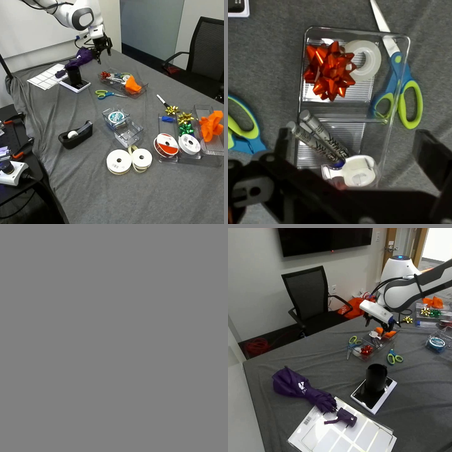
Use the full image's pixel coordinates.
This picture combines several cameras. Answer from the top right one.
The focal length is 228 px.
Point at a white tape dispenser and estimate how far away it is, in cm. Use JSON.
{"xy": [360, 171], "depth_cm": 32.1}
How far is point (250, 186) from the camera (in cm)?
11.1
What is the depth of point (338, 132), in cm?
35.4
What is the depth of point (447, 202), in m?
0.078
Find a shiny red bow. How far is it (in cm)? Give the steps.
Position in the image: (331, 71)
Endpoints: (326, 45), (333, 100)
Apparent span = sqrt((333 - 326)^2 + (100 - 45)^2) = 55 px
Real span: about 6.2 cm
Distance = focal length * real span / apparent span = 228 * 6.2 / 55 = 25.7 cm
